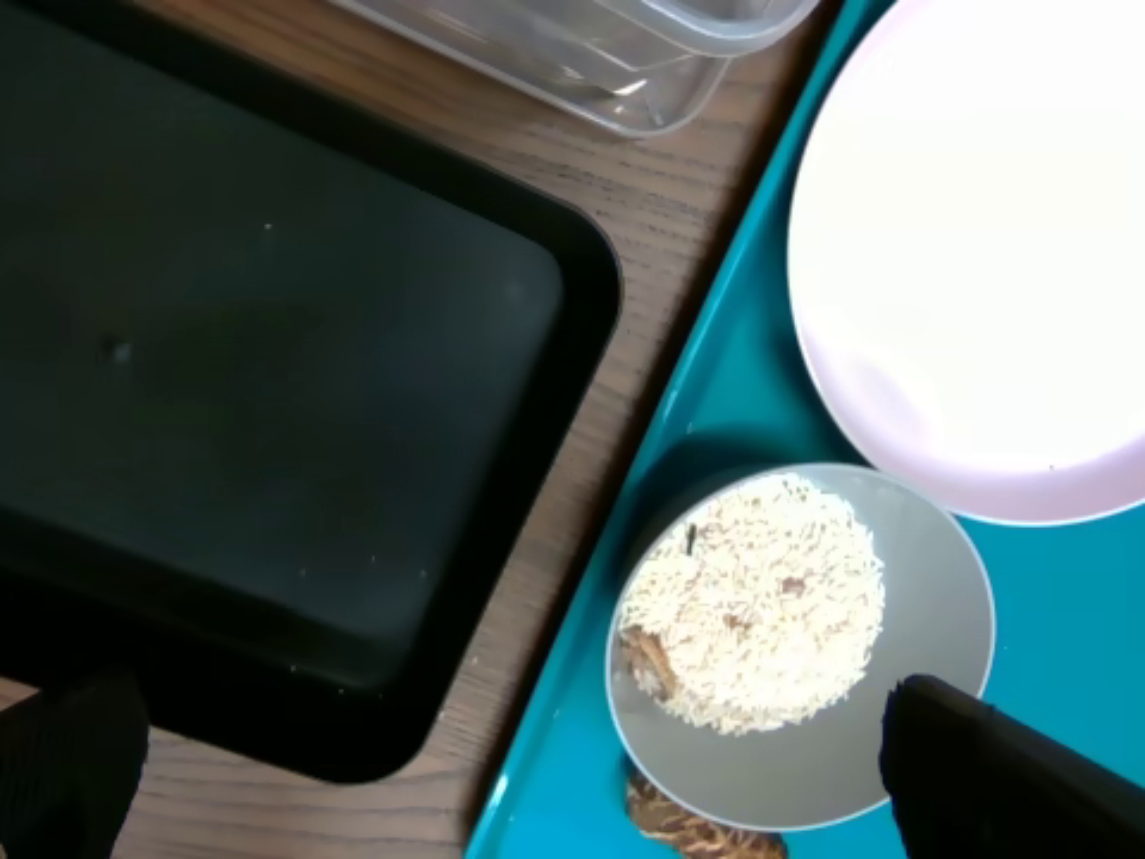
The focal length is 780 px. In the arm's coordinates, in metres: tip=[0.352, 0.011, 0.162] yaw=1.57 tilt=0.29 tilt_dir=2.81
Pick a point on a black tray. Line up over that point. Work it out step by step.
Black tray: at (110, 359)
Spot straight below the gripper: (467, 444)
Error right in the picture ~ -0.111 m
Error up in the picture ~ 0.028 m
Picture right, in the arm's axes = (cos(yaw), sin(yaw)) = (cos(1.57), sin(1.57)) = (0.001, 1.000)
Picture up, in the arm's axes = (-sin(yaw), cos(yaw)) = (-1.000, 0.001)
Move = error right * picture right + error up * picture up = -0.111 * (0.001, 1.000) + 0.028 * (-1.000, 0.001) = (-0.028, -0.111) m
New position = tip + move = (0.352, 0.011) + (-0.028, -0.111) = (0.324, -0.100) m
Length of the move = sqrt((-0.028)**2 + (-0.111)**2) = 0.114 m
Lined up already (within 0.02 m)? 0.114 >= 0.02, so no
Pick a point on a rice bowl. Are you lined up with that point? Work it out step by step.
Rice bowl: at (800, 633)
Spot straight below the gripper: (467, 444)
Error right in the picture ~ 0.112 m
Error up in the picture ~ -0.063 m
Picture right, in the arm's axes = (cos(yaw), sin(yaw)) = (cos(1.57), sin(1.57)) = (0.001, 1.000)
Picture up, in the arm's axes = (-sin(yaw), cos(yaw)) = (-1.000, 0.001)
Move = error right * picture right + error up * picture up = 0.112 * (0.001, 1.000) + (-0.063) * (-1.000, 0.001) = (0.063, 0.112) m
New position = tip + move = (0.352, 0.011) + (0.063, 0.112) = (0.415, 0.123) m
Length of the move = sqrt(0.063**2 + 0.112**2) = 0.129 m
Lined up (within 0.02 m)? 0.129 >= 0.02, so no
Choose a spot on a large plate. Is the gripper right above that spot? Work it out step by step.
Large plate: at (1043, 263)
Spot straight below the gripper: (467, 444)
Error right in the picture ~ 0.191 m
Error up in the picture ~ 0.061 m
Picture right, in the arm's axes = (cos(yaw), sin(yaw)) = (cos(1.57), sin(1.57)) = (0.001, 1.000)
Picture up, in the arm's axes = (-sin(yaw), cos(yaw)) = (-1.000, 0.001)
Move = error right * picture right + error up * picture up = 0.191 * (0.001, 1.000) + 0.061 * (-1.000, 0.001) = (-0.061, 0.191) m
New position = tip + move = (0.352, 0.011) + (-0.061, 0.191) = (0.291, 0.202) m
Length of the move = sqrt((-0.061)**2 + 0.191**2) = 0.201 m
Lined up (within 0.02 m)? 0.201 >= 0.02, so no
